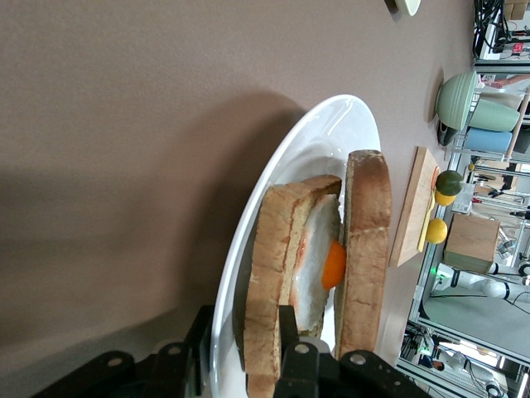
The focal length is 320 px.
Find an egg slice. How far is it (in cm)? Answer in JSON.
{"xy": [308, 298], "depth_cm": 18.8}
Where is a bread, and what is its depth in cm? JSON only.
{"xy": [368, 203], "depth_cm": 15.7}
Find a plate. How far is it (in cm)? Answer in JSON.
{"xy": [339, 128], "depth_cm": 21.8}
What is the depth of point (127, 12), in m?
0.105
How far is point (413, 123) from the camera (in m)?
0.522
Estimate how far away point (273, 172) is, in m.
0.149
